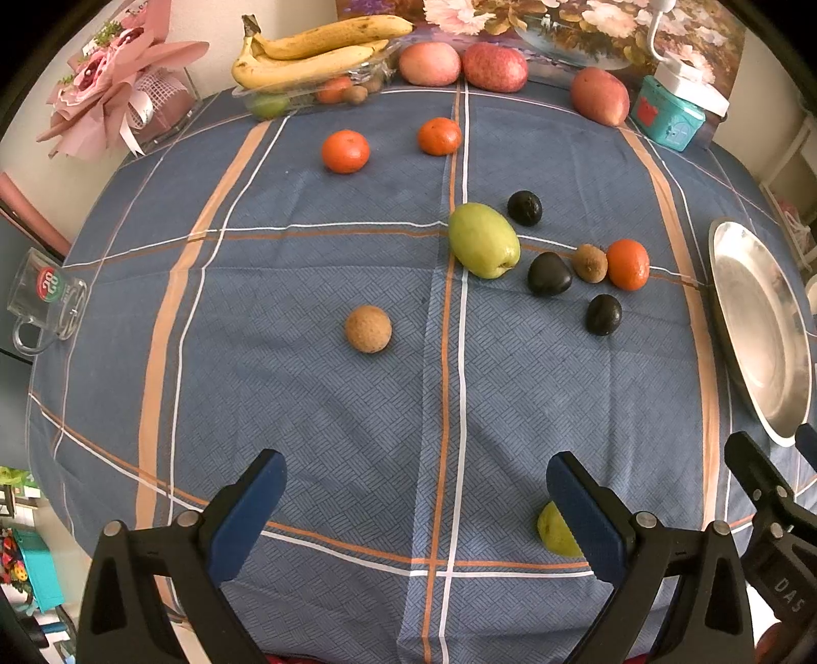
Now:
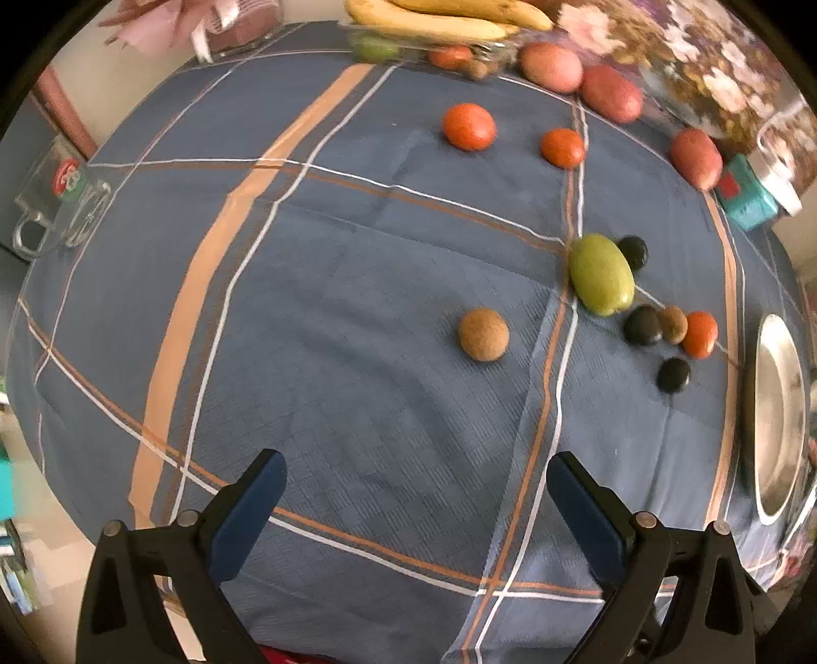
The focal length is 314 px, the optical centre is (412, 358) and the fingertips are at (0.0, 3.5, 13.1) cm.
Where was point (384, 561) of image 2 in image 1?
[326, 549]
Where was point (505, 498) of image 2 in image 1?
[421, 476]
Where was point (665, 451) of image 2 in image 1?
[617, 400]
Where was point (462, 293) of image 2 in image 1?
[352, 300]
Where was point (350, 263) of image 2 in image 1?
[261, 302]
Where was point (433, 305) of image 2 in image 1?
[328, 317]
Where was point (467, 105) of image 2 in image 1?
[338, 134]
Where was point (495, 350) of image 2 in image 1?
[375, 340]
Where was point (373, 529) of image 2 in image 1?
[311, 521]
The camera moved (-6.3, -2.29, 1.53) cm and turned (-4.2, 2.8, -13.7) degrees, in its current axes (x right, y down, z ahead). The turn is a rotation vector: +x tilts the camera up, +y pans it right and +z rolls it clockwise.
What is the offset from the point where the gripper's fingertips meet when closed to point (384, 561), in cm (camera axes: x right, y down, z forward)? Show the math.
Match in image 1: (326, 549)
Lens distortion: too large to triangulate
Estimated depth: about 13.6 cm
Right of the camera: about -1.5 cm
Down from the camera: about 10.4 cm
From the fingertips = (right, down, depth) - fingertips = (-1.5, 10.4, 13.6) - (0.0, 3.5, 13.1) = (-1.5, 6.9, 0.5) cm
Is that point where the fingertips would close? no
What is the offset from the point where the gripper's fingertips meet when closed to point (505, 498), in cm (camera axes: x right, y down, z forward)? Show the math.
Match in image 1: (421, 476)
Lens distortion: too large to triangulate
Estimated depth: about 14.6 cm
Right of the camera: about 4.8 cm
Down from the camera: about 7.3 cm
From the fingertips = (right, down, depth) - fingertips = (4.8, 7.3, 14.6) - (0.0, 3.5, 13.1) = (4.8, 3.8, 1.5) cm
Is that point where the fingertips would close? no
